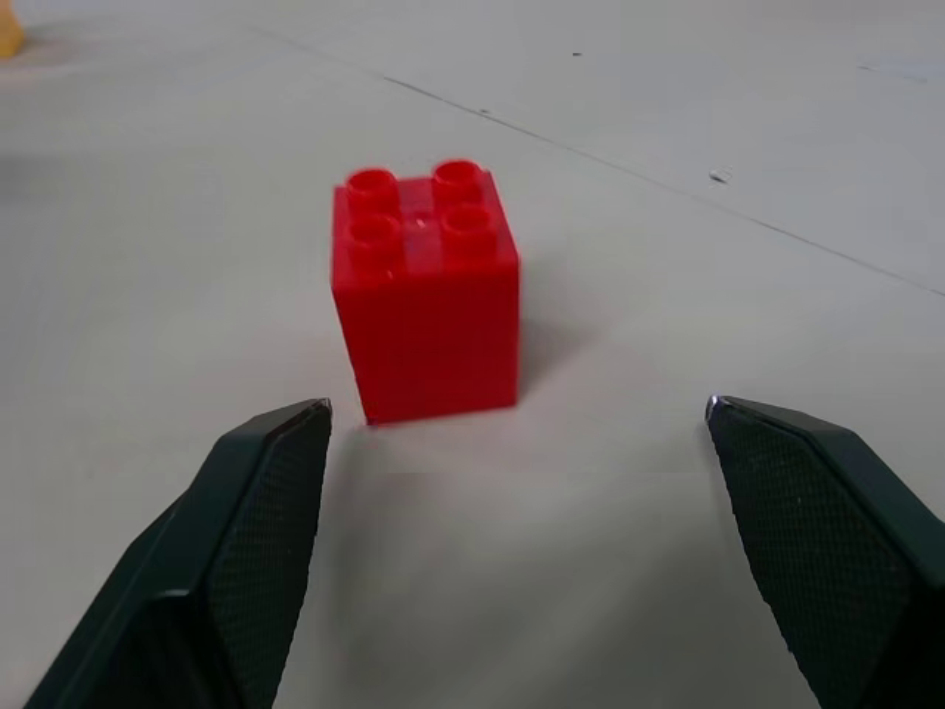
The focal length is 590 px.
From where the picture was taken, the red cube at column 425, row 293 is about 92 millimetres away.
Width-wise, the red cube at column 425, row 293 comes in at 29 millimetres.
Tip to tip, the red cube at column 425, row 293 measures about 45 millimetres.
